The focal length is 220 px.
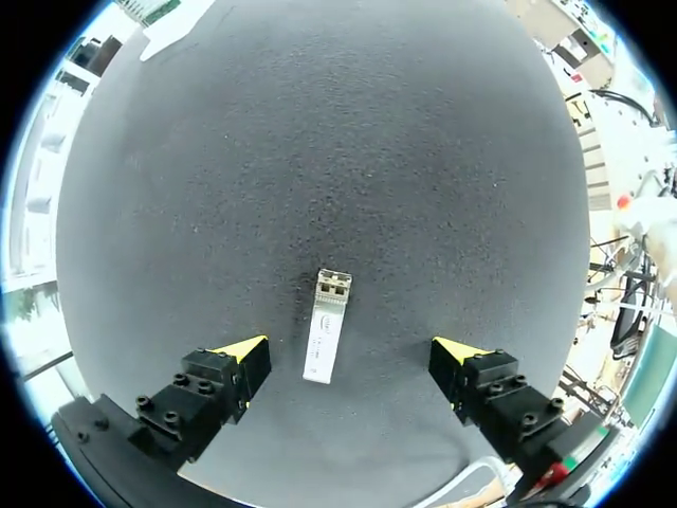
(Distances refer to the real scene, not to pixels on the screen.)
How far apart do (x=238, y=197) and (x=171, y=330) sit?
9.6 centimetres

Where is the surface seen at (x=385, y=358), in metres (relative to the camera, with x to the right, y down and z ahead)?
(0.019, 0.050, 0.104)

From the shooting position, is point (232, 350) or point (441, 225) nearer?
point (232, 350)

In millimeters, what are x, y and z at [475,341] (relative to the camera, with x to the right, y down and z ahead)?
(71, 46, 105)

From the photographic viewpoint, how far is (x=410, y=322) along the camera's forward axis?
10.3 cm

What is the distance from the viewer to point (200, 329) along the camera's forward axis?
0.338ft

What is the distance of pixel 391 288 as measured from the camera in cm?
10.2

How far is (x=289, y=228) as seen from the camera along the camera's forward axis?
10.0cm

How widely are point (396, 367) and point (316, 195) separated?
0.095 metres

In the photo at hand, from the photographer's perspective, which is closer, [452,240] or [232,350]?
[232,350]

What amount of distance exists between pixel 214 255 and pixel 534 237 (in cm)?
18.4

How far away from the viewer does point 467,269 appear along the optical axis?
10.2 cm

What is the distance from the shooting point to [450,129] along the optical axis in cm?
9.6

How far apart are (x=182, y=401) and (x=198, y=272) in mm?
76

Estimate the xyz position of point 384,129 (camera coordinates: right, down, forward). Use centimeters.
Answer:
(1.8, -6.4, 9.6)

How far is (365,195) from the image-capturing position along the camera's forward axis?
0.325 ft

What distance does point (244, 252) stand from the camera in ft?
0.330

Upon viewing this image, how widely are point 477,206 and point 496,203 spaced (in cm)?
1.4

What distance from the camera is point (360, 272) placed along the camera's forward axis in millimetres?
101

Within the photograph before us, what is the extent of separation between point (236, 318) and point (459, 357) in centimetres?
10.8

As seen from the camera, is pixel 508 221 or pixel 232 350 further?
pixel 508 221
